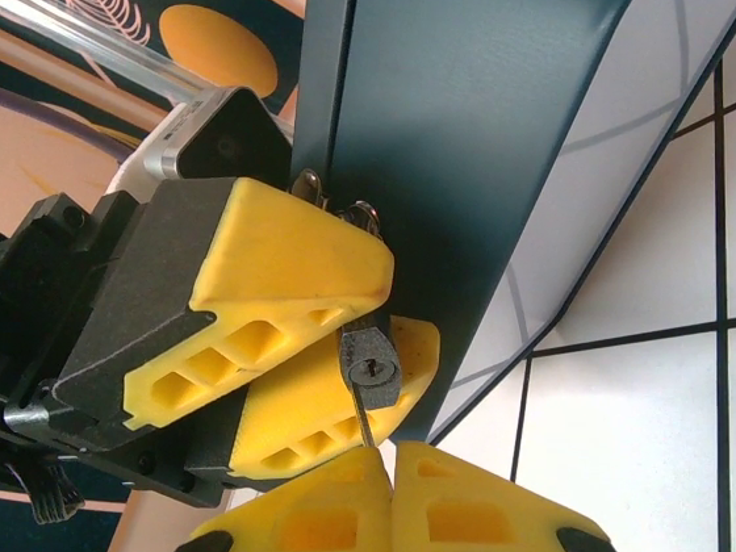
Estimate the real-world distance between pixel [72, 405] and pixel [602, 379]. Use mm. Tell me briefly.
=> Measured in 3D, the distance from pixel [72, 405] to pixel [602, 379] is 203 millimeters.
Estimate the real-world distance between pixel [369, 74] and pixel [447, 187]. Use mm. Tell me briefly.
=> Measured in 3D, the distance from pixel [369, 74] to pixel [447, 187] is 32 millimeters.
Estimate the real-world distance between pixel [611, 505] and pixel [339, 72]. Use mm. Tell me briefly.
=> Measured in 3D, the distance from pixel [611, 505] to pixel [339, 72] is 186 millimeters.
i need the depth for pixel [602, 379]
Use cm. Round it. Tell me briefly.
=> Pixel [602, 379] lies at roughly 22 centimeters from the camera.
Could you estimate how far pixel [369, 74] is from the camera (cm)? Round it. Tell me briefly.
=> Pixel [369, 74] sits 12 centimeters from the camera.
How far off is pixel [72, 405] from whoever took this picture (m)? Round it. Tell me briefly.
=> In camera coordinates, pixel [72, 405] has a depth of 0.11 meters.
